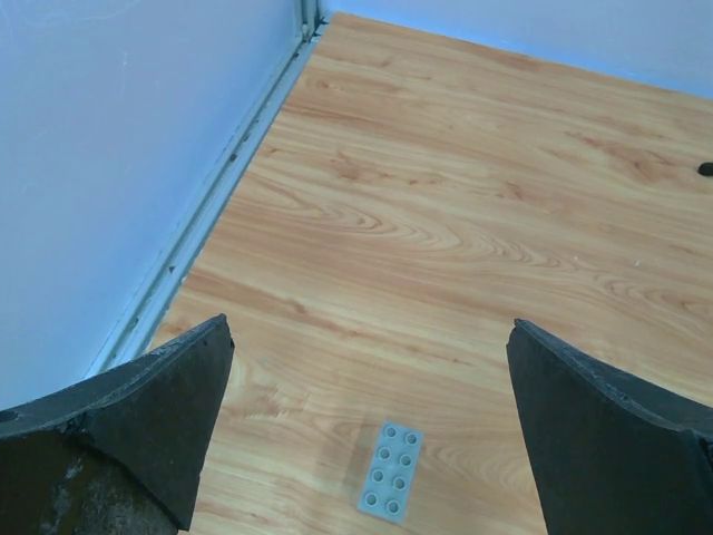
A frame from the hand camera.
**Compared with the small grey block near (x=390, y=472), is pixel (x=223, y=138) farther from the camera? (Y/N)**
Y

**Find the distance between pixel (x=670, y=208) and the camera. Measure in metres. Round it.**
That's 0.52 metres.

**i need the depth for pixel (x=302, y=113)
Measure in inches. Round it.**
I'd estimate 23 inches.

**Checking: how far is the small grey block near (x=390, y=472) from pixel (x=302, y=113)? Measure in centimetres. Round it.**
Close to 41 centimetres.

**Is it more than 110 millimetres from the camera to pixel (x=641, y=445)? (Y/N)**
N

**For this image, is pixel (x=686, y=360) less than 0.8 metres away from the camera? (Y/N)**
Y

